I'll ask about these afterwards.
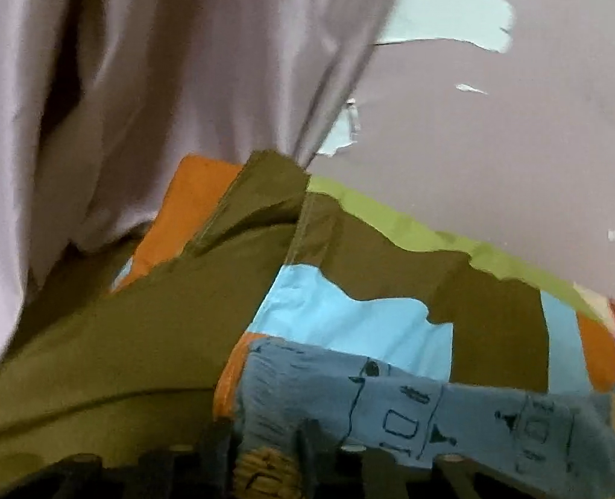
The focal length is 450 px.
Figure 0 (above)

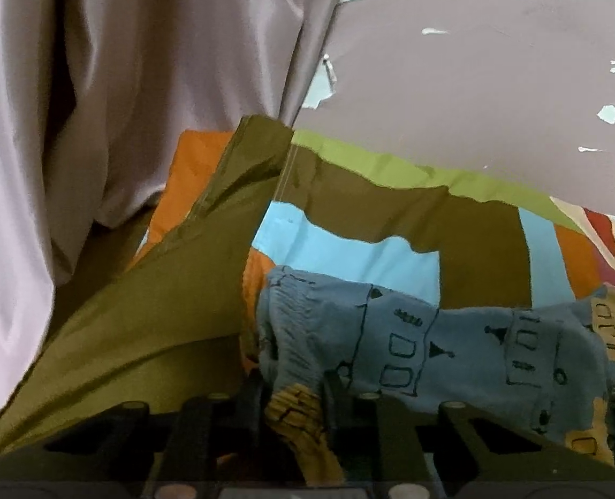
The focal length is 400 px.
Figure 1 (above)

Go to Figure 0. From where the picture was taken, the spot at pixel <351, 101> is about 14.3 inches away.
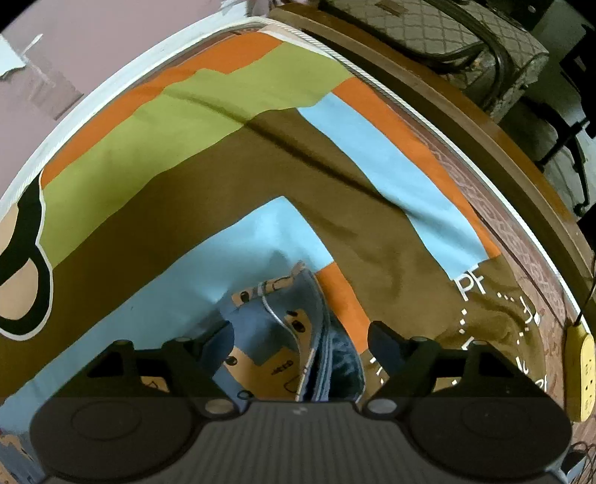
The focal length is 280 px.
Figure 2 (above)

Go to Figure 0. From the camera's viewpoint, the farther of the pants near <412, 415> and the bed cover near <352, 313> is the bed cover.
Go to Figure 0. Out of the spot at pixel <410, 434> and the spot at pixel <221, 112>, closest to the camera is the spot at pixel <410, 434>.
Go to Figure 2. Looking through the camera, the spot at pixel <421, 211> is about 7.7 inches away.
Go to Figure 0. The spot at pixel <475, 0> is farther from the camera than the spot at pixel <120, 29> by 5.3 inches.
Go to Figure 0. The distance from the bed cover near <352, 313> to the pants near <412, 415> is 3.6 inches.
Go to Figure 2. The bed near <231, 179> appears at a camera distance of 7.8 inches.
